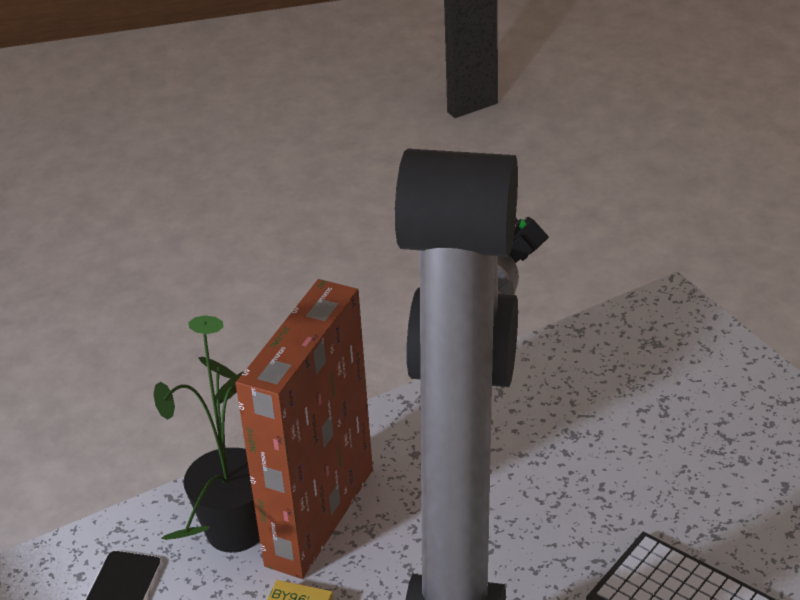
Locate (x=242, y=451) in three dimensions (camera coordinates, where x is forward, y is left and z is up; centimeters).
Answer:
(181.4, 19.9, -19.1)

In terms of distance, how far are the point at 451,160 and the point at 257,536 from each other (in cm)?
71.3

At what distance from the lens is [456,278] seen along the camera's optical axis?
1308mm

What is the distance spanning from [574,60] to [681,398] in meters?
2.345

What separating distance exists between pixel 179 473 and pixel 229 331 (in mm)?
454

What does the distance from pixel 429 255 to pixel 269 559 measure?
0.617 meters

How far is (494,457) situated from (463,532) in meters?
0.477

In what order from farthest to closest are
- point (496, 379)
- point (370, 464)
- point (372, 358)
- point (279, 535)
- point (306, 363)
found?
point (372, 358)
point (370, 464)
point (279, 535)
point (306, 363)
point (496, 379)

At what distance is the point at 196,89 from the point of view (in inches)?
163.40

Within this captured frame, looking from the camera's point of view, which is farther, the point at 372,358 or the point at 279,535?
the point at 372,358

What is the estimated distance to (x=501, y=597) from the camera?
152.3cm

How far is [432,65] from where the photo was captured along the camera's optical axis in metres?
4.198

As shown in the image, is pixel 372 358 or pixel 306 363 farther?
pixel 372 358

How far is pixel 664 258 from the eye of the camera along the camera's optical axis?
11.231ft

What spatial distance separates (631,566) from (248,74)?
275.0 centimetres

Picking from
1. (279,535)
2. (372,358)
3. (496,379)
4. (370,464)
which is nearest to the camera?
(496,379)

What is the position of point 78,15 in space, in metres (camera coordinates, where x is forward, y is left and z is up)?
(4.390, 0.983, 0.870)

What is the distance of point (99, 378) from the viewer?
10.412 ft

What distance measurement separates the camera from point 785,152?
3.757 m

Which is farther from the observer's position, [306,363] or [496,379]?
[306,363]

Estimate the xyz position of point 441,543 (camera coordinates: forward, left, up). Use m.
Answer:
(1.459, -0.042, -0.247)

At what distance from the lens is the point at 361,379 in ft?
5.898

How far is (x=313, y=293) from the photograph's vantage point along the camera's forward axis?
67.57 inches
